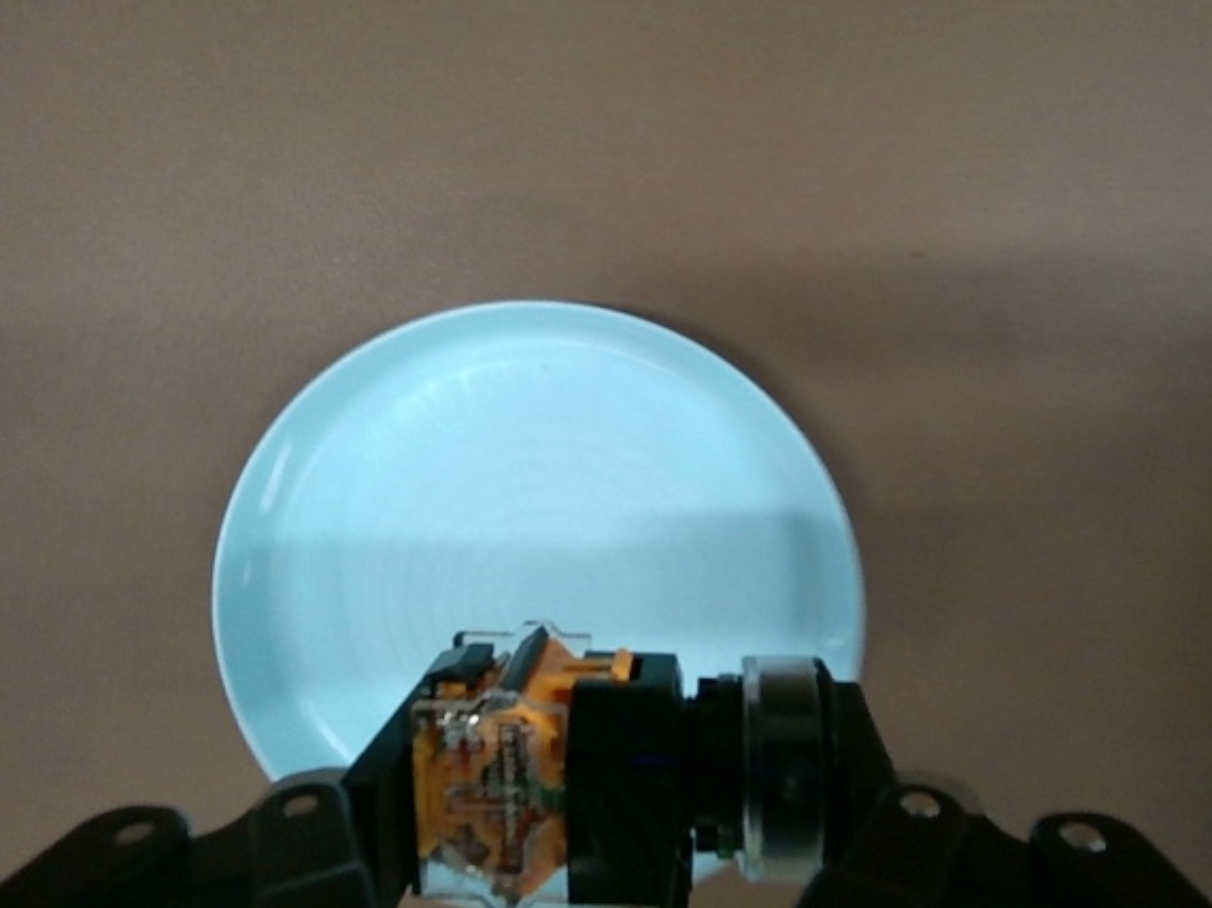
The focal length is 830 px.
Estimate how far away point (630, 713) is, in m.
0.125
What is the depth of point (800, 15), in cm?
23.0
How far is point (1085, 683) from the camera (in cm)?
26.9
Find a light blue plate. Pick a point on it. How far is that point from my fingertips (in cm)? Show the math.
Where the fingertips would meet: pixel (635, 744), depth ≈ 16.4 cm
Light blue plate: pixel (502, 464), depth ≈ 24.1 cm
Forward = object depth - fingertip depth = 24.1 - 16.4 = 7.7 cm
Right of the fingertips ≈ -4.4 cm
Down from the fingertips ≈ -5.3 cm
Total distance = sqrt(forward^2 + right^2 + down^2) = sqrt(7.7^2 + (-4.4)^2 + (-5.3)^2) = 10.3 cm
